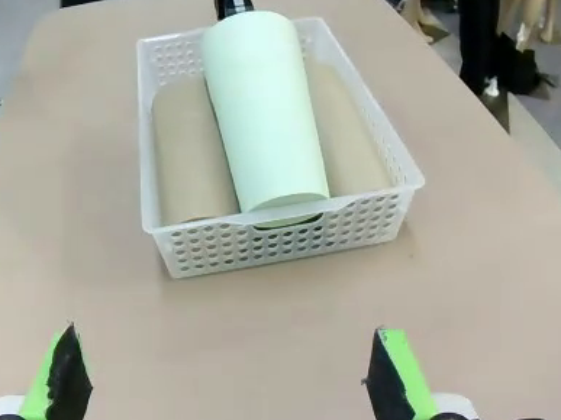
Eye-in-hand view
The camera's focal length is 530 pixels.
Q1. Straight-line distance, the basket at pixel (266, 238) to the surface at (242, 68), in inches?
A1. 5in

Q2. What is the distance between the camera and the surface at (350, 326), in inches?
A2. 15in

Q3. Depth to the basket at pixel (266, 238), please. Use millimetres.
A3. 395mm

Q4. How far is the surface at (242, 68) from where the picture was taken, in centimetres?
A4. 38cm

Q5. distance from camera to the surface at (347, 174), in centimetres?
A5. 40cm

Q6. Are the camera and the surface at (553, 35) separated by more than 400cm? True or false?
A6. false

